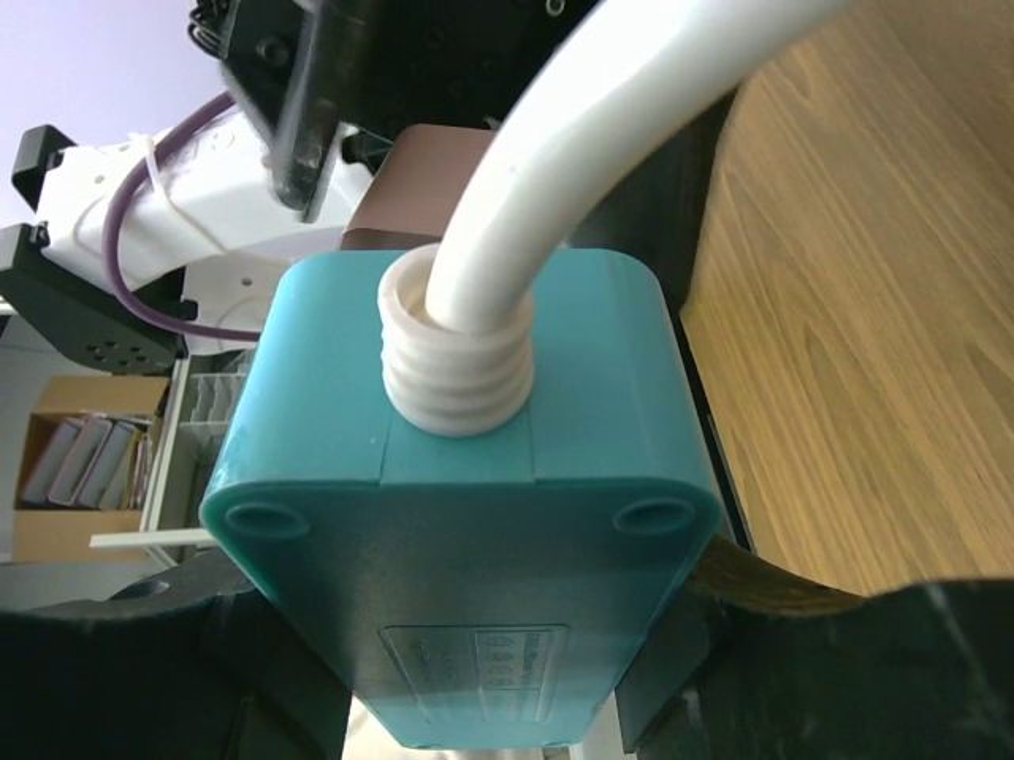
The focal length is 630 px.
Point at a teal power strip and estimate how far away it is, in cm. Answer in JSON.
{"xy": [480, 581], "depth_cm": 7.1}
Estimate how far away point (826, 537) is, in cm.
29.5
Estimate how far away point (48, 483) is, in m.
2.056
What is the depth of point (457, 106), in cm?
16.6
